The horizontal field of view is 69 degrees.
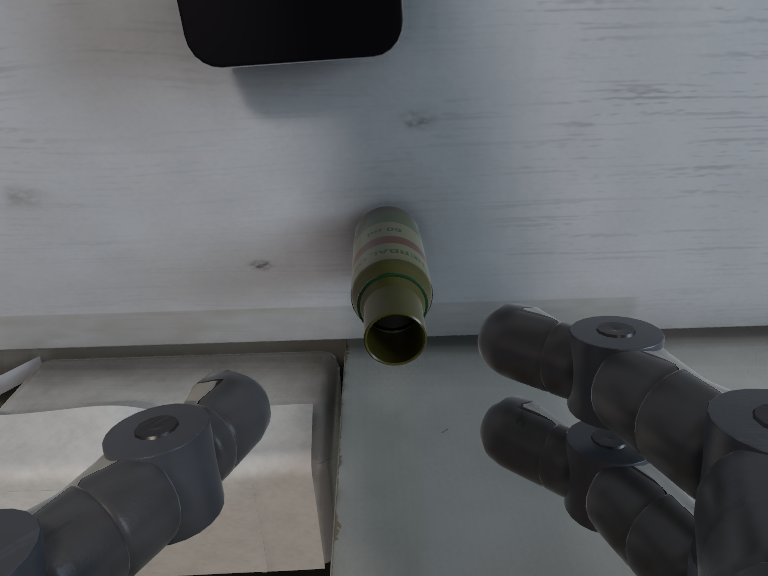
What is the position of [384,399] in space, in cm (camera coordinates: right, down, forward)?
(0.0, 5.9, 29.4)

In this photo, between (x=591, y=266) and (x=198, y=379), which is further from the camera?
(x=198, y=379)

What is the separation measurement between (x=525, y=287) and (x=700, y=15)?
15.6 centimetres

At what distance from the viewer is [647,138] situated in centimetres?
28.3

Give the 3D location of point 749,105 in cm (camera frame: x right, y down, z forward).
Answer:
(18.2, -9.1, 27.7)

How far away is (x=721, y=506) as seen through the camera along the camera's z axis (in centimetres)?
6.1

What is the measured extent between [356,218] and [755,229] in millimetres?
221

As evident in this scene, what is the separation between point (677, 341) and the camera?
0.34 m

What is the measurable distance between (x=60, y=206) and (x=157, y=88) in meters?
0.09

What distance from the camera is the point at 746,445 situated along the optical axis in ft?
0.22

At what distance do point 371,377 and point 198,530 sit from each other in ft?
0.70

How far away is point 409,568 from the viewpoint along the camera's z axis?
0.677 ft

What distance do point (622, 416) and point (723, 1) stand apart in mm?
255

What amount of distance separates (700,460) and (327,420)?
24.8 cm

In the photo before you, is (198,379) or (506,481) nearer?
(506,481)

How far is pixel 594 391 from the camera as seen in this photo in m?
0.10

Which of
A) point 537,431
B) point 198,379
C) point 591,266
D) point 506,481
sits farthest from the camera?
point 198,379

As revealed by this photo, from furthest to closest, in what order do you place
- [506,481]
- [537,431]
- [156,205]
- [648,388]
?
[156,205] → [506,481] → [537,431] → [648,388]

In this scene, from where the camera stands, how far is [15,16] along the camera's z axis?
251mm

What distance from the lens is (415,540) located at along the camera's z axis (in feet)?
0.71

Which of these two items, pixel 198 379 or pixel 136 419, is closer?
pixel 136 419

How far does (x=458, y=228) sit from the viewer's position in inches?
11.94

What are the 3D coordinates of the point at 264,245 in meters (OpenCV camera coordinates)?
(-0.066, -0.023, 0.305)
